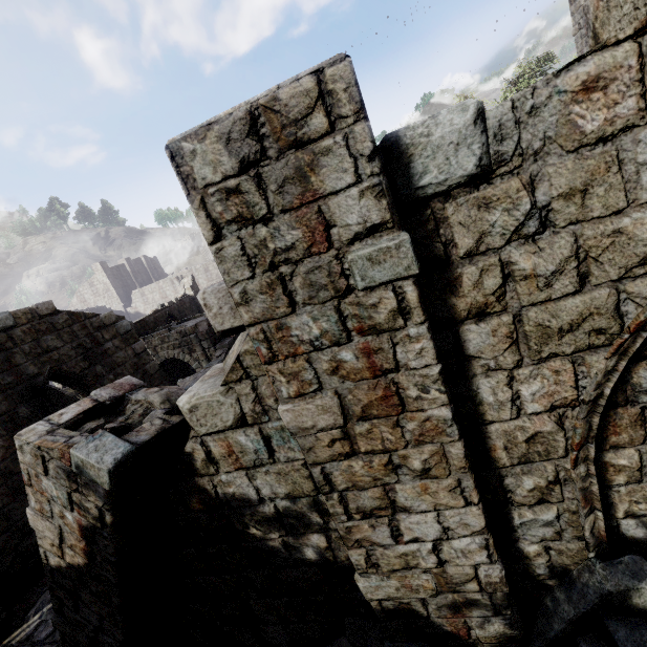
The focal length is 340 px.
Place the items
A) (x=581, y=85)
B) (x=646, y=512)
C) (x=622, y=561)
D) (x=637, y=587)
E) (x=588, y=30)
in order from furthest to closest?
(x=646, y=512) → (x=622, y=561) → (x=637, y=587) → (x=588, y=30) → (x=581, y=85)

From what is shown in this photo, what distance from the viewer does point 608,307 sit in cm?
238

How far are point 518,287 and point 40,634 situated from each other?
9906mm

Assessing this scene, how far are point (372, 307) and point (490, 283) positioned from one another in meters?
0.92

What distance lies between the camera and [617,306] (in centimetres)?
237

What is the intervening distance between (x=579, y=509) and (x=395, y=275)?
2.76 meters

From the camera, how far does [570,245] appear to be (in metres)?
2.29

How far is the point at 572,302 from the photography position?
2.41 metres

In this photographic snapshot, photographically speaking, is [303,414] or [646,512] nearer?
[303,414]

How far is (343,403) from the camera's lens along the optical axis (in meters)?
2.63

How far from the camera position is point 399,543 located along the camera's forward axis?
3.02 meters

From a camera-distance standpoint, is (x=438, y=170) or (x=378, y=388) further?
(x=378, y=388)

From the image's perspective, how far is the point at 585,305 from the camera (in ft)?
7.88

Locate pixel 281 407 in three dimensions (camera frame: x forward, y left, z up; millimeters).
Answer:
(2729, 340, -677)

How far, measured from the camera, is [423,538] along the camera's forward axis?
2.95 m

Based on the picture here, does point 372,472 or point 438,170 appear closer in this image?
point 438,170

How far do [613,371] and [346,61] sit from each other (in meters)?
2.89

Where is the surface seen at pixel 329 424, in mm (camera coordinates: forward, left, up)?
(2690, -51, -802)

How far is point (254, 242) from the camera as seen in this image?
2315 mm

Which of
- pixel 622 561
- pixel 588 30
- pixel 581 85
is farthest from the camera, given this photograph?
pixel 622 561

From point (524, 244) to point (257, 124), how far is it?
1960mm

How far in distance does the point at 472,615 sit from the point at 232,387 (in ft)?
10.2

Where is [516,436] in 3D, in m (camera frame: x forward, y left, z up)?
(2.85, -1.64, -0.96)
